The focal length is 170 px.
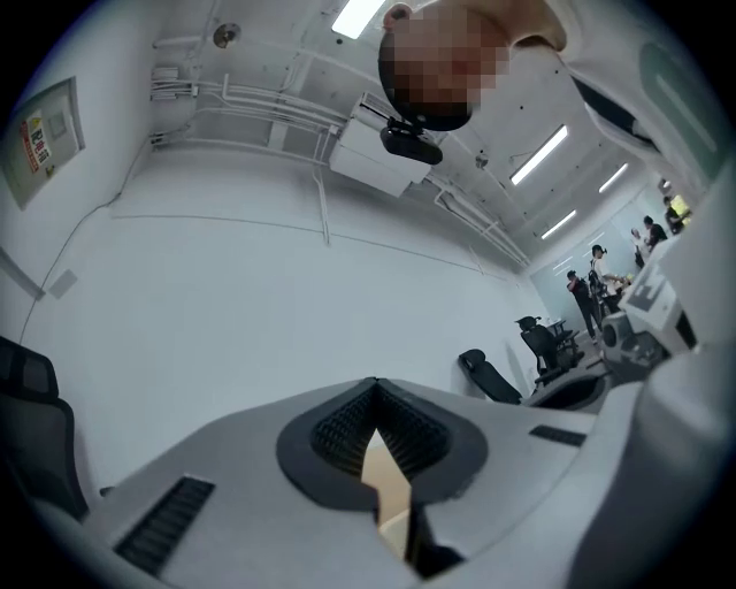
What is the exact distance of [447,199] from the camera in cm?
198.0

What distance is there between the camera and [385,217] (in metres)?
1.82

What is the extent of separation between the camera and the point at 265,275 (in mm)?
862

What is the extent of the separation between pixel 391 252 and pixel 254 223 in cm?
110.0

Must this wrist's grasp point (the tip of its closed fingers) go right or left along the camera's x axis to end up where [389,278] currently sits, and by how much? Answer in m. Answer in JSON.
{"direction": "right", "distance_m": 0.135}

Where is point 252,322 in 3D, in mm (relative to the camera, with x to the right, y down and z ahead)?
(-556, 130, 721)

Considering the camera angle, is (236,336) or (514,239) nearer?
(236,336)

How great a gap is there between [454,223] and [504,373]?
276.3 cm

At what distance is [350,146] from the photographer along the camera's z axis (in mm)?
1267

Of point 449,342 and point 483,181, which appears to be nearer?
point 449,342

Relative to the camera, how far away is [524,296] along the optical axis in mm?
3507

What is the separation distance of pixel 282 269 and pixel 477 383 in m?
1.52

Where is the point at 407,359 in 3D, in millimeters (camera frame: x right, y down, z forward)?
(231, 406, 1043)

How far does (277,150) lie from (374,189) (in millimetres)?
1244

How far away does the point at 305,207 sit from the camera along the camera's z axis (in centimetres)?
128.2

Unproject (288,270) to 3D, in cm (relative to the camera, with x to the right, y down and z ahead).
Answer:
(-47.8, -14.0, 94.3)

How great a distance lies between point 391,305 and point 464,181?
293.3 cm

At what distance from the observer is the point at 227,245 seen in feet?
2.69

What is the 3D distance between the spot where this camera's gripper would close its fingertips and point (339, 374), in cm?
79.2

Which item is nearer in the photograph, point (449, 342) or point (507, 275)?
point (449, 342)

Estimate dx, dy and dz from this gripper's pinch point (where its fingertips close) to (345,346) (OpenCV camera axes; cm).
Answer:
(-14.2, 22.1, 78.4)

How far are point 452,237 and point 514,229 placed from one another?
10.673 ft

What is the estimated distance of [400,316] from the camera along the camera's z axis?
3.912ft

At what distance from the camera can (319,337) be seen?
852mm

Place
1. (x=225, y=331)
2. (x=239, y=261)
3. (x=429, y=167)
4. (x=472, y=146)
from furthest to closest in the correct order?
(x=472, y=146), (x=429, y=167), (x=239, y=261), (x=225, y=331)

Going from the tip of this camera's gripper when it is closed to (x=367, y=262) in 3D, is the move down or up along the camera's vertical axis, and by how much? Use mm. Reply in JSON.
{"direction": "up", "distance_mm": 299}

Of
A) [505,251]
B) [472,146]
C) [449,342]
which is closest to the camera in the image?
[449,342]
